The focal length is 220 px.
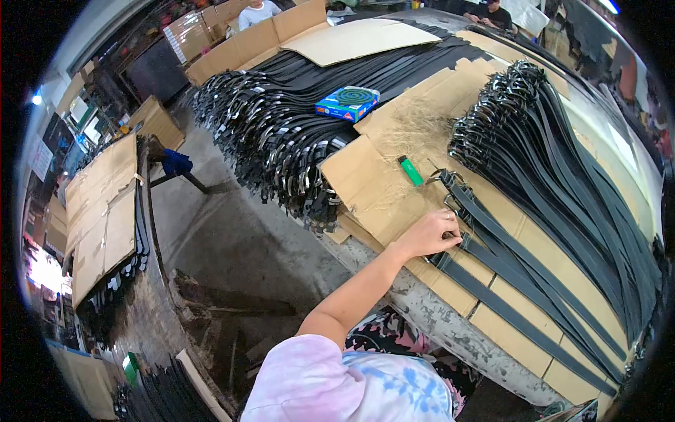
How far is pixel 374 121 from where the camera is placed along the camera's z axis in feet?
1.663

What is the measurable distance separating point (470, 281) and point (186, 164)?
178.4cm

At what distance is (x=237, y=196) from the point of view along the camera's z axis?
62.57 inches

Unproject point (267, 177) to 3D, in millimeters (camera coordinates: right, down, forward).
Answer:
(-189, -71, 471)

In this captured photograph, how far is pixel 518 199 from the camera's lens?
1.413 ft

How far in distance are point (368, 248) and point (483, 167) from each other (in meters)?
0.347

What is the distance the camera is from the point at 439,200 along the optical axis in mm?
466

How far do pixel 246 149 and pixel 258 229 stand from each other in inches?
41.18

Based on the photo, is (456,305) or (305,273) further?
(305,273)

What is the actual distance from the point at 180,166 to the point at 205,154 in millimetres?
942

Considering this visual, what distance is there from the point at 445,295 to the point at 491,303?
0.357 feet

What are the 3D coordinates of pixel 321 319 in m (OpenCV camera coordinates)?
(-0.049, 0.197, 0.344)

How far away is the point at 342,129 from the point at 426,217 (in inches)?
11.14

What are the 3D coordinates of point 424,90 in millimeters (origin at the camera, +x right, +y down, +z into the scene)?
(233, -367, 570)

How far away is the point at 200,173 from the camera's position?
1772mm

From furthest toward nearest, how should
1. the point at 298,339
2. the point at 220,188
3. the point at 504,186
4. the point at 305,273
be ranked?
the point at 220,188 → the point at 305,273 → the point at 504,186 → the point at 298,339

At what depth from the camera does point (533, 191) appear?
1.316 ft

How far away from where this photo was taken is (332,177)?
42.3 centimetres

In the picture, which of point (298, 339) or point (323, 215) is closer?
point (298, 339)

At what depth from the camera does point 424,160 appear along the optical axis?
49.8 cm

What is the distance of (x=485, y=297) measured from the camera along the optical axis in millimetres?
355

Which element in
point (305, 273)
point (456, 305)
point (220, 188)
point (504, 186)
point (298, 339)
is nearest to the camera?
point (298, 339)
